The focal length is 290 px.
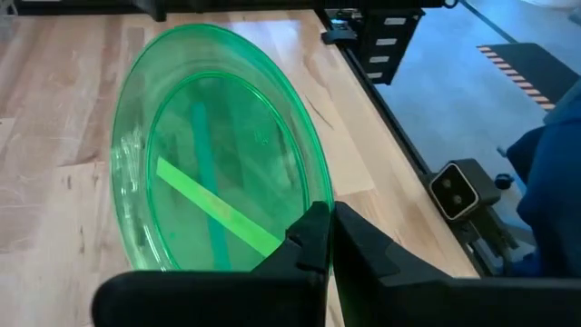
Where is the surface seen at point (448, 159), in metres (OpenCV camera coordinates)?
(0.627, -0.030, 1.175)

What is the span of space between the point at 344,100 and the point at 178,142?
285mm

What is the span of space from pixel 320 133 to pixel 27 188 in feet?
0.966

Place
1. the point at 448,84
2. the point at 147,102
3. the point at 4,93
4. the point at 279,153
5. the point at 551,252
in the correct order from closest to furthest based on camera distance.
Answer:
1. the point at 279,153
2. the point at 147,102
3. the point at 4,93
4. the point at 551,252
5. the point at 448,84

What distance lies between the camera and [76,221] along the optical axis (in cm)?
25.3

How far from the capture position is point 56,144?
11.91 inches

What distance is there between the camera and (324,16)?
53.2 centimetres

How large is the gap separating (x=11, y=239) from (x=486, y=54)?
2.169m

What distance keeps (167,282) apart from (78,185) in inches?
12.01

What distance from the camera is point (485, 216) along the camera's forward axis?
254mm

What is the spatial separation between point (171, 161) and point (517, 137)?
5.133 feet

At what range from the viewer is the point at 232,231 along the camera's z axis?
0.448 ft

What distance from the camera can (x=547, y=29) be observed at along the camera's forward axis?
2010mm

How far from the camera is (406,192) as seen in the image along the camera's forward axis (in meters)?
0.307

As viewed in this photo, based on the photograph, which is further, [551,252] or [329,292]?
[551,252]

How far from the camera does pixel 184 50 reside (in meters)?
0.141

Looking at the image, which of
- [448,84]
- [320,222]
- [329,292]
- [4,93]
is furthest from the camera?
[448,84]

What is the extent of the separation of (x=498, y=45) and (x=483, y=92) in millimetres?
573

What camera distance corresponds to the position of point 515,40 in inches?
73.51

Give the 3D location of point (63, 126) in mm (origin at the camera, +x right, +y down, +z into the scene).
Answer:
(-252, -44, 318)

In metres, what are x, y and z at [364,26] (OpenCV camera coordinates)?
(0.138, -0.269, 0.563)

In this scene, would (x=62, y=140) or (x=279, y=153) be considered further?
(x=62, y=140)
